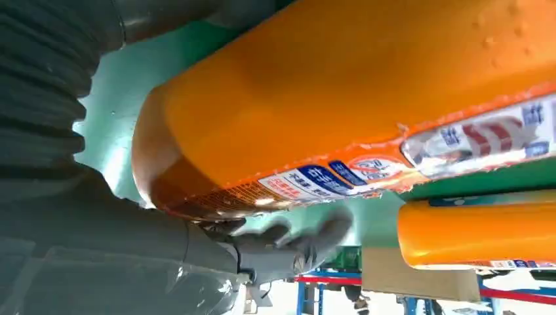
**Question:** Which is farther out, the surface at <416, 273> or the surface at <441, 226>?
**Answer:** the surface at <416, 273>

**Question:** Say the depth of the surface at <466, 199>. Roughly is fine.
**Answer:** ~28 cm

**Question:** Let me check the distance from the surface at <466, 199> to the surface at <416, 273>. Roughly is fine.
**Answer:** ~40 cm

